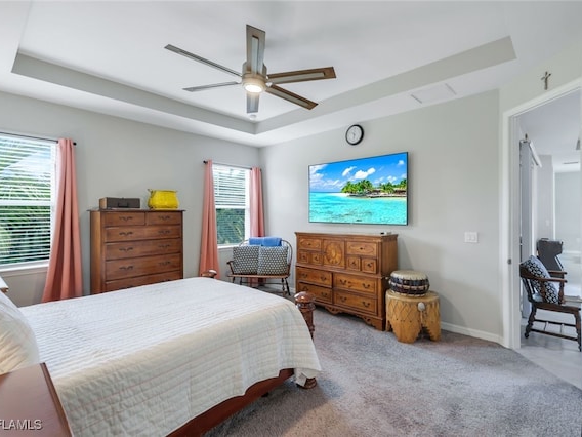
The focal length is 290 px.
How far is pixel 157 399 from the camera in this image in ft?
4.68

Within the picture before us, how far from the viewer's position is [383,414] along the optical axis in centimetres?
193

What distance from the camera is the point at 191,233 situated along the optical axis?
4594 millimetres

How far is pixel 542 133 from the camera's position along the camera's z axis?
423cm

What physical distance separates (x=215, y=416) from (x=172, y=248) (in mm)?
2510

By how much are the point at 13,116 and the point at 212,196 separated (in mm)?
2394

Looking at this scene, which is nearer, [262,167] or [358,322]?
[358,322]

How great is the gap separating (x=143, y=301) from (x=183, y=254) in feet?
7.05

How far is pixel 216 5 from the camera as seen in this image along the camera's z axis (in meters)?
2.06

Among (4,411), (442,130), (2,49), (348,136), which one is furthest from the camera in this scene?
(348,136)

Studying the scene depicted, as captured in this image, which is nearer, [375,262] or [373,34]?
[373,34]

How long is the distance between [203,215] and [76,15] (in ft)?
9.52

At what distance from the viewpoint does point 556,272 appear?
3324 mm

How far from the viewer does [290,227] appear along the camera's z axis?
509 centimetres

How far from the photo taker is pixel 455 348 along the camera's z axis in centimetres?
287

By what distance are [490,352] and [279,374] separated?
6.99 feet

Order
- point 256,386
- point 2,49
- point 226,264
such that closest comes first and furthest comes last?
1. point 256,386
2. point 2,49
3. point 226,264

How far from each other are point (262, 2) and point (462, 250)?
3.06 meters

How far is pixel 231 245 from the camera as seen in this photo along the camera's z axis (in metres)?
5.14

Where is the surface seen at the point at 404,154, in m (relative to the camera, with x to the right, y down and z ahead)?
(1.42, -0.80, 3.61)

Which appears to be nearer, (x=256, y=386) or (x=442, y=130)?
(x=256, y=386)

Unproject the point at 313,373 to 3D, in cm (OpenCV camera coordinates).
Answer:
(17, 117, 220)

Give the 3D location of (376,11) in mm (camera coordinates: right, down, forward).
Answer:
(618, -1485, 2077)
